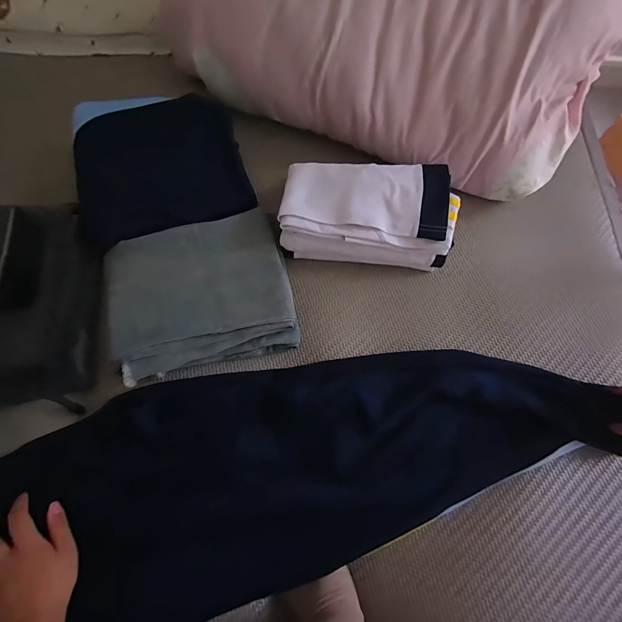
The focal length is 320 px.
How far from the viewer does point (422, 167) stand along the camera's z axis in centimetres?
48.1

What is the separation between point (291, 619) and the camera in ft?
1.280

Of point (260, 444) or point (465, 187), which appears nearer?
point (260, 444)

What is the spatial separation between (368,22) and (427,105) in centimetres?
14.4

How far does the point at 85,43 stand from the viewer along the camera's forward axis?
2.281 ft

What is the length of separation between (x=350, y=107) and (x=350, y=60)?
60 millimetres

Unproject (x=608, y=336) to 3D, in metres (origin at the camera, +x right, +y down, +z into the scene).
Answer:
(0.449, 0.039, 0.478)

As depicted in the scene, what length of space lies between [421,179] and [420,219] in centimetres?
6.6

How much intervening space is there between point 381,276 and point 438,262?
0.287 feet

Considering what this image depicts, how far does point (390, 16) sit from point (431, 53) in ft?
0.258

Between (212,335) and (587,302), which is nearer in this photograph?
(212,335)

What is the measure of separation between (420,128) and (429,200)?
0.445ft

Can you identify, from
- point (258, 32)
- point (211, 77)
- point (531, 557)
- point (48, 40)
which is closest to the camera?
point (531, 557)

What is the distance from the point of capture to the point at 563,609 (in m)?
0.370

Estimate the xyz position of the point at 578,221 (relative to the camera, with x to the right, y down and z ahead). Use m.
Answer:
(0.451, -0.150, 0.534)

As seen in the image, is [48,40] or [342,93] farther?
[48,40]

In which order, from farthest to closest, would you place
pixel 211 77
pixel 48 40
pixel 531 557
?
pixel 48 40
pixel 211 77
pixel 531 557

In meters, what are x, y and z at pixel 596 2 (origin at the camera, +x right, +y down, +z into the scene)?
(0.379, -0.409, 0.419)

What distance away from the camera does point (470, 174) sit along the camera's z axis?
507 millimetres

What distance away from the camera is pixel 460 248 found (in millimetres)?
531

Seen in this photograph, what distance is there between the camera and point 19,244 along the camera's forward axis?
1.390ft

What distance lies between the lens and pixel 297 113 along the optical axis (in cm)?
55.4

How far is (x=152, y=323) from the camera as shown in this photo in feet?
1.466
